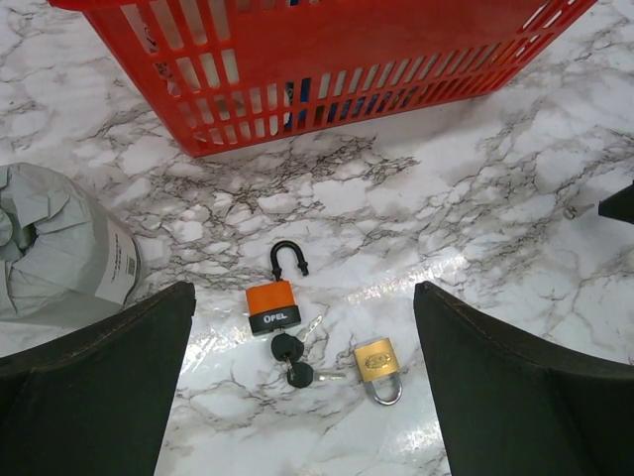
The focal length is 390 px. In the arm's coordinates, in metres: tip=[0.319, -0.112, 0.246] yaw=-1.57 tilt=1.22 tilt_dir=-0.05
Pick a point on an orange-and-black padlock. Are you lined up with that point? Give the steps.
Orange-and-black padlock: pixel (273, 309)
Going straight down, the gripper lands at: (285, 342)
Offset right in the image: about -0.011 m
Offset up in the image: about 0.028 m
Image right, in the arm's axes = (cos(yaw), sin(yaw)) = (cos(-1.57), sin(-1.57)) = (0.001, -1.000)
Image up, in the arm's axes = (-sin(yaw), cos(yaw)) = (1.000, 0.001)
Move = offset right * image right + offset up * image up = -0.011 * (0.001, -1.000) + 0.028 * (1.000, 0.001) = (0.028, 0.011) m
Target = tip + move = (0.319, -0.112) + (0.028, 0.011) = (0.347, -0.101) m
Distance to move = sqrt(0.028^2 + 0.011^2) = 0.030 m
Lined up (within 0.02 m)? 0.030 >= 0.02, so no
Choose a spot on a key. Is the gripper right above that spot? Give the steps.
Key: pixel (300, 376)
Going straight down, the gripper lands at: (285, 342)
Offset right in the image: about 0.015 m
Offset up in the image: about -0.028 m
Image right, in the arm's axes = (cos(yaw), sin(yaw)) = (cos(-1.57), sin(-1.57)) = (0.001, -1.000)
Image up, in the arm's axes = (-sin(yaw), cos(yaw)) = (1.000, 0.001)
Move = offset right * image right + offset up * image up = 0.015 * (0.001, -1.000) + (-0.028) * (1.000, 0.001) = (-0.028, -0.015) m
Target = tip + move = (0.319, -0.112) + (-0.028, -0.015) = (0.291, -0.127) m
Distance to move = sqrt((-0.028)^2 + (-0.015)^2) = 0.032 m
Lined up (within 0.02 m)? 0.032 >= 0.02, so no
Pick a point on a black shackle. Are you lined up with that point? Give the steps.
Black shackle: pixel (302, 265)
Going straight down, the gripper lands at: (285, 342)
Offset right in the image: about 0.015 m
Offset up in the image: about 0.074 m
Image right, in the arm's axes = (cos(yaw), sin(yaw)) = (cos(-1.57), sin(-1.57)) = (0.001, -1.000)
Image up, in the arm's axes = (-sin(yaw), cos(yaw)) = (1.000, 0.001)
Move = offset right * image right + offset up * image up = 0.015 * (0.001, -1.000) + 0.074 * (1.000, 0.001) = (0.074, -0.015) m
Target = tip + move = (0.319, -0.112) + (0.074, -0.015) = (0.393, -0.127) m
Distance to move = sqrt(0.074^2 + (-0.015)^2) = 0.076 m
Lined up (within 0.02 m)? 0.076 >= 0.02, so no
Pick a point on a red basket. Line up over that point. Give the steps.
Red basket: pixel (234, 73)
Going straight down, the gripper lands at: (285, 342)
Offset right in the image: about -0.047 m
Offset up in the image: about 0.185 m
Image right, in the arm's axes = (cos(yaw), sin(yaw)) = (cos(-1.57), sin(-1.57)) = (0.001, -1.000)
Image up, in the arm's axes = (-sin(yaw), cos(yaw)) = (1.000, 0.001)
Move = offset right * image right + offset up * image up = -0.047 * (0.001, -1.000) + 0.185 * (1.000, 0.001) = (0.185, 0.047) m
Target = tip + move = (0.319, -0.112) + (0.185, 0.047) = (0.504, -0.065) m
Distance to move = sqrt(0.185^2 + 0.047^2) = 0.191 m
Lined up already (within 0.02 m)? 0.191 >= 0.02, so no
